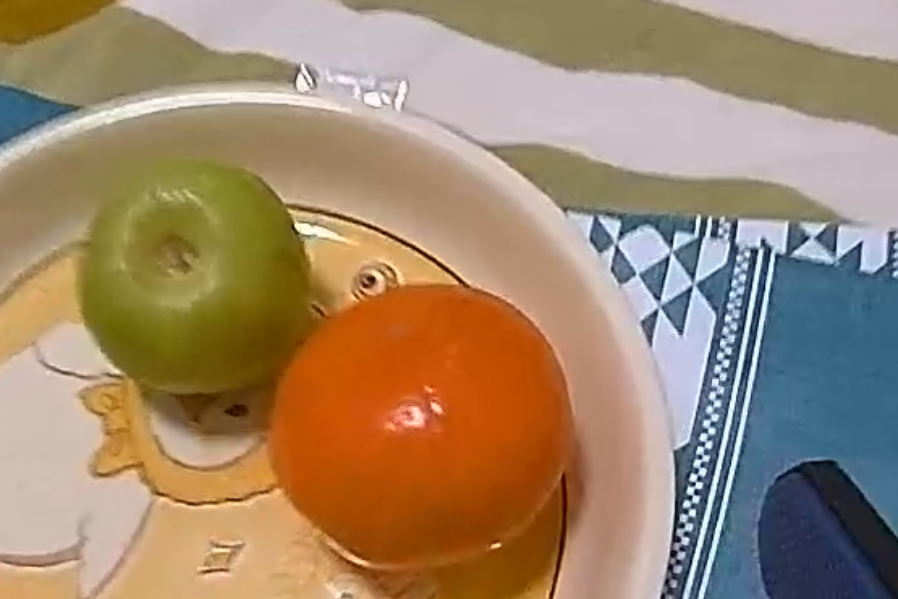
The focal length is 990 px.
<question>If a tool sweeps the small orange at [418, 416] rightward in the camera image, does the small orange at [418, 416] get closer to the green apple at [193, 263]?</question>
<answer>No</answer>
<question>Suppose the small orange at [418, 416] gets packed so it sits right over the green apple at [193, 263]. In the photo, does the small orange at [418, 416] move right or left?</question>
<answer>Left</answer>
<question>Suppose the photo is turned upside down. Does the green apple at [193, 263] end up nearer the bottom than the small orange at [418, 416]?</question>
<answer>Yes</answer>
